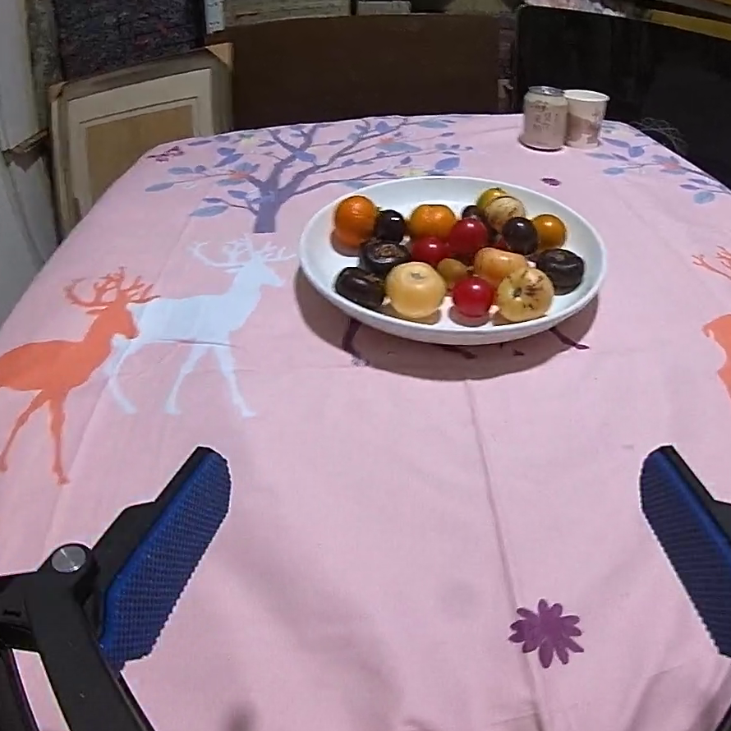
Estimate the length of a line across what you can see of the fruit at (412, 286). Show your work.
True size: about 4.2 cm
Edges: (396, 266), (433, 312)
Apparent size = sqrt((433 - 396)^2 + (312 - 266)^2) = 59 px
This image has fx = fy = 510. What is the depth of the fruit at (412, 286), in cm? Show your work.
Distance = focal length * true size / apparent size = 510 * 4.2 / 59 = 36.3 cm
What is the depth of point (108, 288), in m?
0.389
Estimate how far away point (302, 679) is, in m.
0.171
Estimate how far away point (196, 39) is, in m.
1.330
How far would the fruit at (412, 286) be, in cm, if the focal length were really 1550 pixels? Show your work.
Distance = focal length * true size / apparent size = 1550 * 4.2 / 59 = 110.3 cm
